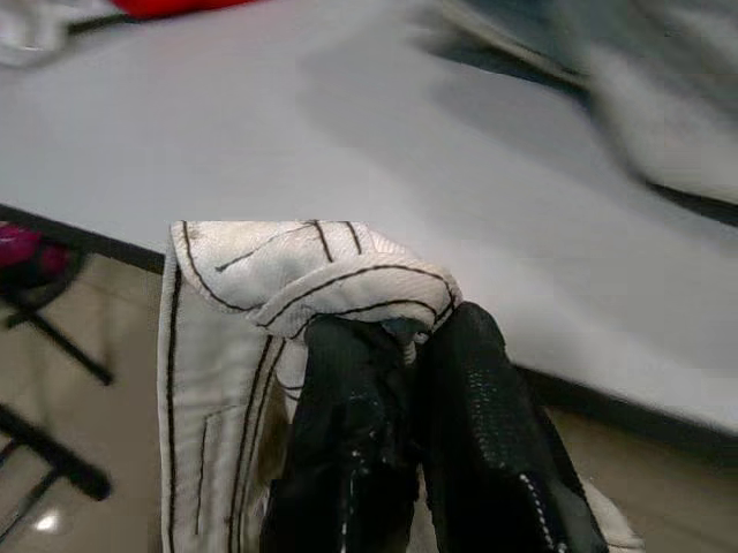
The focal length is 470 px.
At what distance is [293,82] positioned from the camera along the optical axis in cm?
25.1

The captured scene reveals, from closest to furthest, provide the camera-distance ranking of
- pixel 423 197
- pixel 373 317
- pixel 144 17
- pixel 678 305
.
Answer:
pixel 373 317, pixel 678 305, pixel 423 197, pixel 144 17

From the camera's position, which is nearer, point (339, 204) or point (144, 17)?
point (339, 204)

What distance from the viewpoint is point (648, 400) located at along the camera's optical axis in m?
0.11

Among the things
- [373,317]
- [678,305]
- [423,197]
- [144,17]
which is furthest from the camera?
[144,17]

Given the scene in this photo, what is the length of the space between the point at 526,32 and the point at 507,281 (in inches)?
4.75

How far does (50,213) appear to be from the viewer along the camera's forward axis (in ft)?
0.67

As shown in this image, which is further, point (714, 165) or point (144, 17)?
point (144, 17)

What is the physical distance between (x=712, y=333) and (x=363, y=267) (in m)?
0.09

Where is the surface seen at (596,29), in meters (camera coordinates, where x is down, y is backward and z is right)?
(-0.085, -0.161, 0.081)

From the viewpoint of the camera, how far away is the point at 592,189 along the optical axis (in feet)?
0.50

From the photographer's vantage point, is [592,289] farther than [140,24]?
No

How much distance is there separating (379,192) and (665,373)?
0.352ft

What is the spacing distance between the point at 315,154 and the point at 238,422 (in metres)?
0.12

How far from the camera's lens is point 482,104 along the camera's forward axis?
200mm

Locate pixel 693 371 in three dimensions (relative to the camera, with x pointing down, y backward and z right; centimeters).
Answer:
(2.4, -10.8, 7.7)

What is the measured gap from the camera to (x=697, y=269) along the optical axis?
126 millimetres

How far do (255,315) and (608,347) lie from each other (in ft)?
0.29

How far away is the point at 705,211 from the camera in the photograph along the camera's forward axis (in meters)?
0.14

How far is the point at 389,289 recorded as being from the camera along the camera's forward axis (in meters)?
0.08

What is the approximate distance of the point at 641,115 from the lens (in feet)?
0.49

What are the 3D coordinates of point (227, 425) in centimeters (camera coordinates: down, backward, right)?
(4.0, -11.9, -3.6)

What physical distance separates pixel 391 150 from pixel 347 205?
3.6cm
